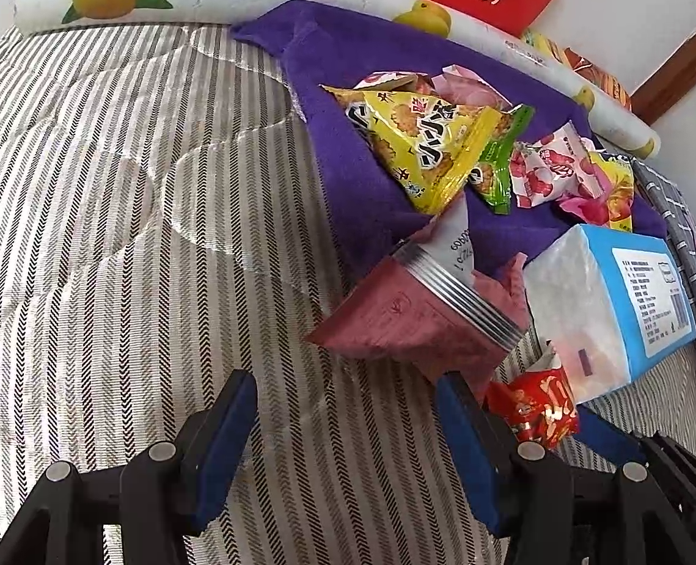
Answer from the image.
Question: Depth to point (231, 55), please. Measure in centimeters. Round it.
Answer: 22 cm

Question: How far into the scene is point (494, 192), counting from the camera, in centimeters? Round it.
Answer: 22 cm

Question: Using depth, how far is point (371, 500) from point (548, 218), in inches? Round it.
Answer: 9 in

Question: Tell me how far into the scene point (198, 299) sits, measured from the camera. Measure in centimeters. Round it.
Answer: 14 cm

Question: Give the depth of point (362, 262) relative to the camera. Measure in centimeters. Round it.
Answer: 14 cm

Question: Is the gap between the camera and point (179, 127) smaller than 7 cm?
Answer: no

